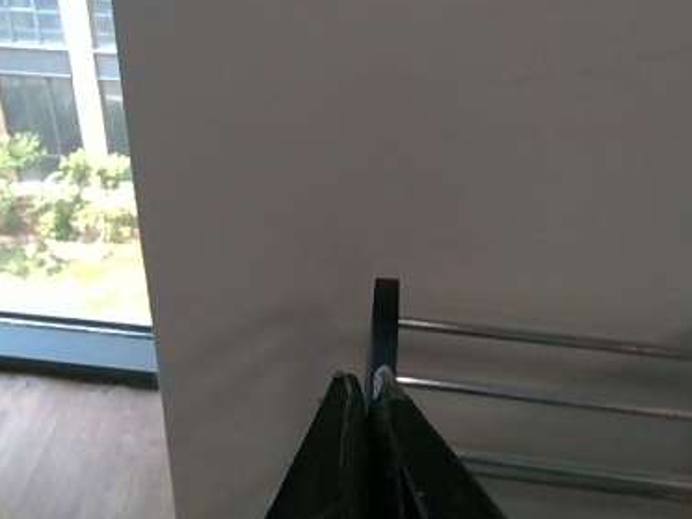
* **the spot at (79, 359) distance from lens:** 116.2 centimeters
* **the spot at (573, 186) z distance from camera:** 48.7 centimeters
* **extra camera distance the spot at (127, 514) compared to the spot at (598, 263):** 44.6 centimeters
* **the spot at (274, 106) camera distance:** 47.8 centimeters
